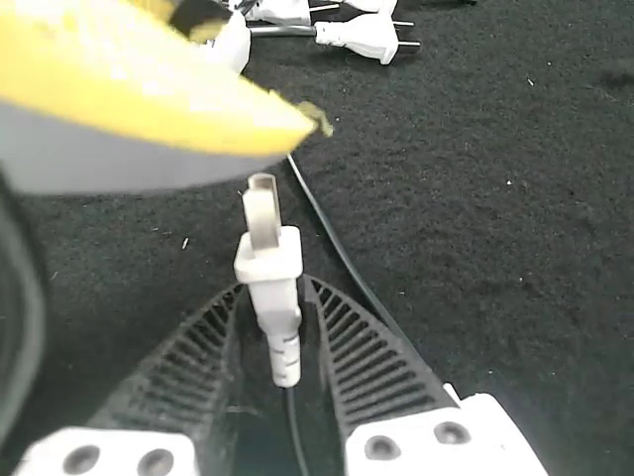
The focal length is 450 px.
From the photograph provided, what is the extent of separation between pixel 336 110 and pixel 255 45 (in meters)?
0.049

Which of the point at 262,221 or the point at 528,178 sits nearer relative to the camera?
the point at 262,221

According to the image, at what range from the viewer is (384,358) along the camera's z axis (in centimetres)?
9.7

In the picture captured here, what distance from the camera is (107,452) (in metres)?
0.072

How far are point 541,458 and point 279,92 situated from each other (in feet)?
0.565

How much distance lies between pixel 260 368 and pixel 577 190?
0.160 metres

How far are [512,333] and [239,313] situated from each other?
11.2cm

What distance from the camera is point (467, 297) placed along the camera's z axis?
174mm

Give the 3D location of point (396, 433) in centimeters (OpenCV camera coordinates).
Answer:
(1.5, 3.4, 7.7)

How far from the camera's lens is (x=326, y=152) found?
190 millimetres

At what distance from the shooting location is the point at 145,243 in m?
0.162

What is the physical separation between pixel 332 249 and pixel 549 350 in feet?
0.296

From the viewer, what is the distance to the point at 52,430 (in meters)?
0.135

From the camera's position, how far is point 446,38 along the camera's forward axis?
0.229 metres

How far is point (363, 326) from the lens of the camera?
108mm

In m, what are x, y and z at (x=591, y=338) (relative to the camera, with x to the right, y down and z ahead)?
(0.109, 0.041, 0.176)

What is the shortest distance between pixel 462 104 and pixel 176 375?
0.180 meters

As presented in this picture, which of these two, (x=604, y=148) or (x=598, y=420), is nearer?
(x=598, y=420)

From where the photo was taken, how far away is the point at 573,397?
16.5 cm

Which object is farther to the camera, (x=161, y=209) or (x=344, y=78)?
(x=344, y=78)

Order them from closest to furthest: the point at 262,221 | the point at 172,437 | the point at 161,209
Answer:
the point at 172,437 < the point at 262,221 < the point at 161,209

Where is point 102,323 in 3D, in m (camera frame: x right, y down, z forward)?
(-0.069, 0.030, 0.150)

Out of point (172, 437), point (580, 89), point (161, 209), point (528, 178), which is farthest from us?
point (580, 89)
